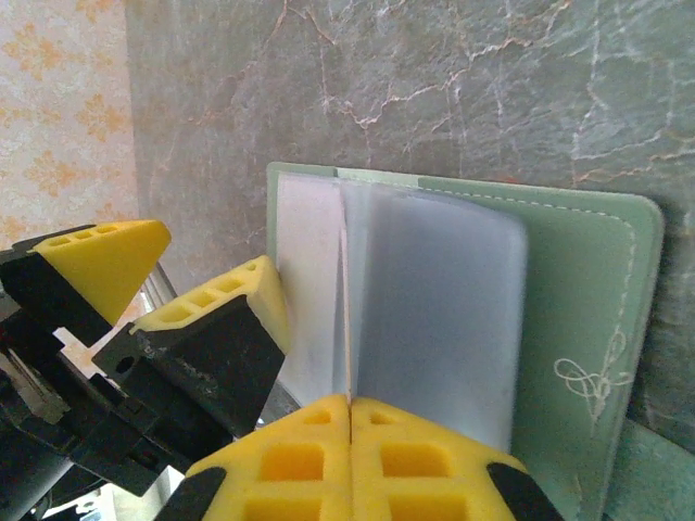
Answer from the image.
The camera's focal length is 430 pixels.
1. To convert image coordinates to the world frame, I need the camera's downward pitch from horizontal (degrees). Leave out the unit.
34
